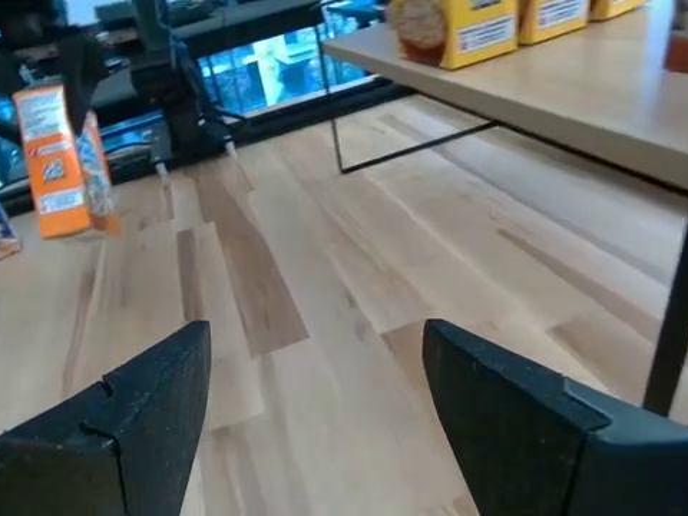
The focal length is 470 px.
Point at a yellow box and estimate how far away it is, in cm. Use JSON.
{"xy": [456, 33], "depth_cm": 26.7}
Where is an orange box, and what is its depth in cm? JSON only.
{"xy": [66, 162], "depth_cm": 35.6}
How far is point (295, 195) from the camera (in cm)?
52.8
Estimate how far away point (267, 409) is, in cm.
28.6
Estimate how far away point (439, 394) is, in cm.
9.6
